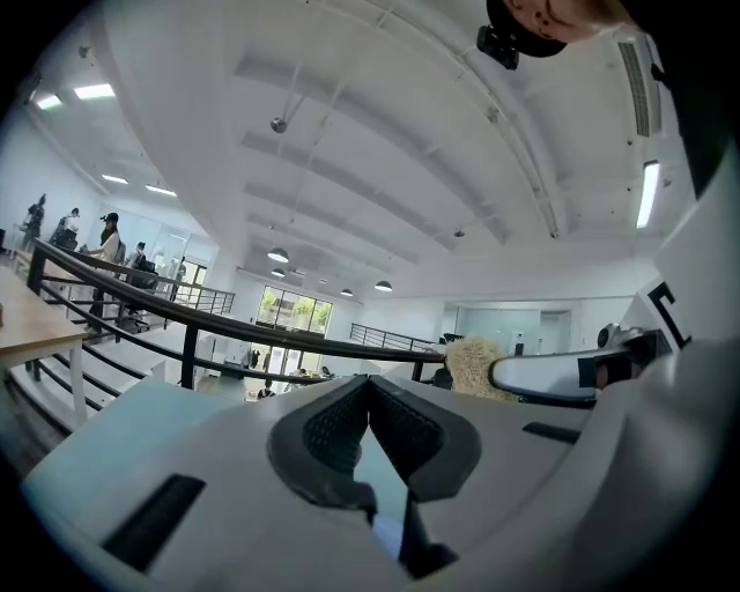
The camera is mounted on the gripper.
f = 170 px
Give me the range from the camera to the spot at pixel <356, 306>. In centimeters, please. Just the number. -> 664
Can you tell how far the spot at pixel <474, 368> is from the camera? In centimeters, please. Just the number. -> 12
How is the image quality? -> The scene is brightly lit but somewhat soft, with strong fisheye distortion and dark corners.
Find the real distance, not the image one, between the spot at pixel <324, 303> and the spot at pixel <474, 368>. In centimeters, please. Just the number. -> 654
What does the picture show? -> A fisheye view past black gripper jaws shows a bright white indoor space with dark railings, a wood-topped table, hanging lamps and several people in the background.
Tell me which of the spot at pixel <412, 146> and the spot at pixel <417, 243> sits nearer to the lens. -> spot at pixel <412, 146>
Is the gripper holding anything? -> No, the black gripper jaws don't appear to be holding anything.
